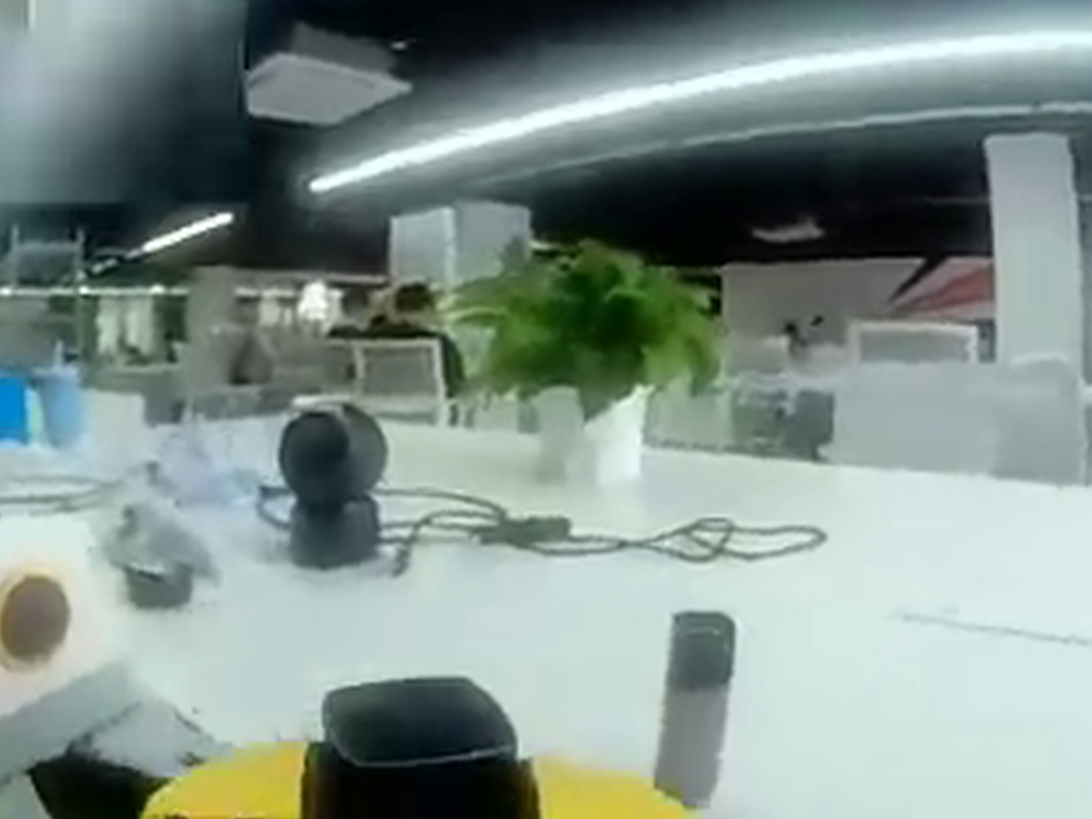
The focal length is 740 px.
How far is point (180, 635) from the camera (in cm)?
44.9
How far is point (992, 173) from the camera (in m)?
3.49
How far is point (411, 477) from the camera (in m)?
1.03
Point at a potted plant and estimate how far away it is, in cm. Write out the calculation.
Location: (582, 327)
Endpoints: (507, 395), (716, 322)
Size in the image = √((716 − 507)² + (395 − 322)²) = 221 px
True size ≈ 27.5 cm
Distance = focal length × true size / size in the image = 740 × 27.5 / 221 = 92.1 cm
